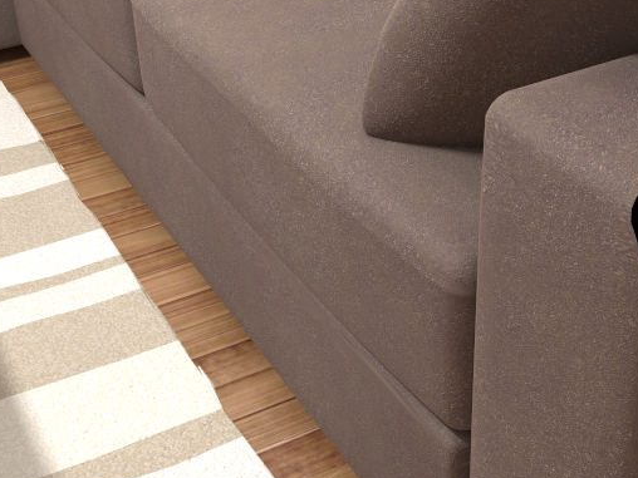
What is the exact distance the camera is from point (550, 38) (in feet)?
3.66

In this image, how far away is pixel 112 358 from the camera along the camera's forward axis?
1899 mm

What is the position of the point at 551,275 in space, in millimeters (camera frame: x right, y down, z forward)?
(205, 32, 979)

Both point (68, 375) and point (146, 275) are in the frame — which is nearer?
point (68, 375)

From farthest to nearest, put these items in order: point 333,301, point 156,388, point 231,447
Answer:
point 156,388 > point 231,447 > point 333,301

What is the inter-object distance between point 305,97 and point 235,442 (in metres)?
0.57

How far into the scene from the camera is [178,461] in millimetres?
1695

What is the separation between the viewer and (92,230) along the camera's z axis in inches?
88.1

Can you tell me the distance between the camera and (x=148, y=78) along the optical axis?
75.5 inches

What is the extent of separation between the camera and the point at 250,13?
5.60ft

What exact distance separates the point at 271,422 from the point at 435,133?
25.2 inches

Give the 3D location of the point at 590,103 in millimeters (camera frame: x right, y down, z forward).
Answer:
(241, -120, 977)

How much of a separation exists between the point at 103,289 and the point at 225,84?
2.09ft

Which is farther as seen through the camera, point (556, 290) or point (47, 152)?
point (47, 152)

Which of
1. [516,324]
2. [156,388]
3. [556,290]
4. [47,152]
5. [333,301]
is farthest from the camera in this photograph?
[47,152]

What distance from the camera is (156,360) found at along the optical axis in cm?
189

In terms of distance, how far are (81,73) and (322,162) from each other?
1.18m

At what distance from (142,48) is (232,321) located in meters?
0.50

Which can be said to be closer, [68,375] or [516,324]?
[516,324]

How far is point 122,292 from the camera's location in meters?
2.05

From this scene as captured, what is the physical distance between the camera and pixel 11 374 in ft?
6.16

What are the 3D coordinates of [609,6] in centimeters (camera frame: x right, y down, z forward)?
(28, -22, 104)

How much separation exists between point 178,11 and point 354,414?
0.70m
